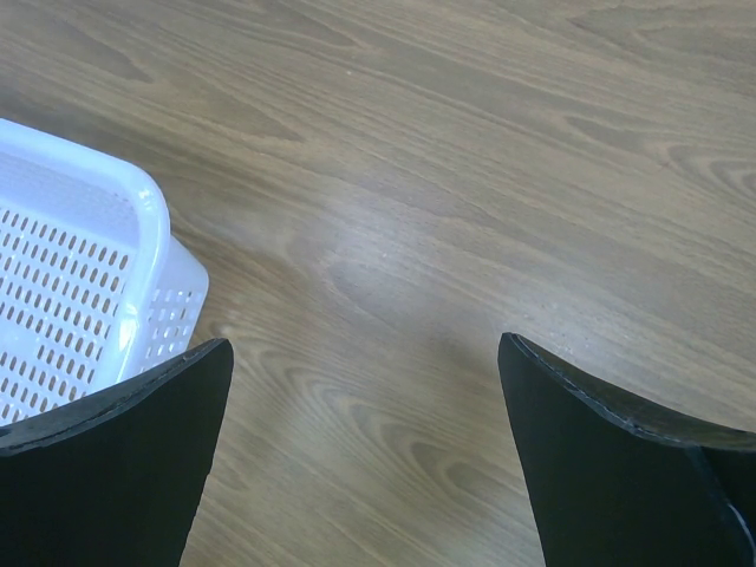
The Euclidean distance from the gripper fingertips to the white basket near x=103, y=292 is twenty-six centimetres.
